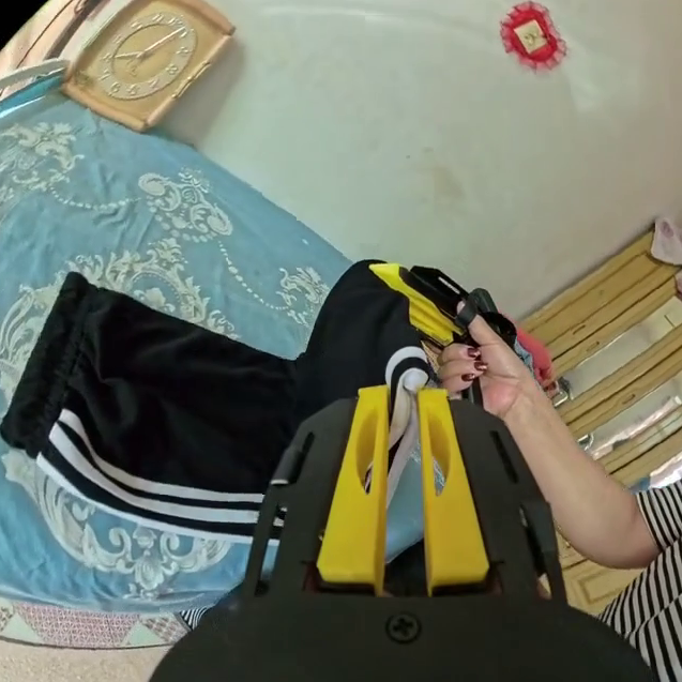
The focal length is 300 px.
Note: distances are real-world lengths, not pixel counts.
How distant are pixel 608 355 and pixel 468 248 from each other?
1.231 m

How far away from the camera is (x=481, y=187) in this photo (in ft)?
4.231

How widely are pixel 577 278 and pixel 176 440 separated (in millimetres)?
2580

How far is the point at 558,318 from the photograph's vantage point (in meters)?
1.846

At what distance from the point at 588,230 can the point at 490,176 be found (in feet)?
3.109

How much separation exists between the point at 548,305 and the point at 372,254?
1481mm

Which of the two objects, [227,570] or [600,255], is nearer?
[227,570]

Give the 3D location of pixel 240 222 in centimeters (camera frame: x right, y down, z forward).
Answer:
(-30.8, -35.9, 87.3)

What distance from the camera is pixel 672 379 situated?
1132mm

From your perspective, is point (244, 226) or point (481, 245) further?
point (481, 245)

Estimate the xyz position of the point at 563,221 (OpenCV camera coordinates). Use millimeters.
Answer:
(1293, -812, 1460)

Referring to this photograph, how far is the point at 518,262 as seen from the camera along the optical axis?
168.2 cm

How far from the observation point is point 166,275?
53.8cm

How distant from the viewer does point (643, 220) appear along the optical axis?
1434 mm

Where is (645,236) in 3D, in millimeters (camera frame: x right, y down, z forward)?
(2236, -985, 1495)

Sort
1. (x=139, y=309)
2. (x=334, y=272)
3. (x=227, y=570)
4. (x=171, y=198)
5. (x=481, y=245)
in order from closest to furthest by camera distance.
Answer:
(x=227, y=570)
(x=139, y=309)
(x=171, y=198)
(x=334, y=272)
(x=481, y=245)

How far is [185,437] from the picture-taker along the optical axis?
0.341 metres

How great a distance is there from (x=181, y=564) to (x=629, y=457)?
222.1 cm

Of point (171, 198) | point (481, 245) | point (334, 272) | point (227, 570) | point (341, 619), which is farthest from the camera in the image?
point (481, 245)

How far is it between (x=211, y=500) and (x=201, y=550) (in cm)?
6.0

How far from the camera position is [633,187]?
124.7 cm

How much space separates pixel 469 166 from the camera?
47.26 inches

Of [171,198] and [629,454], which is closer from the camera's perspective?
[171,198]
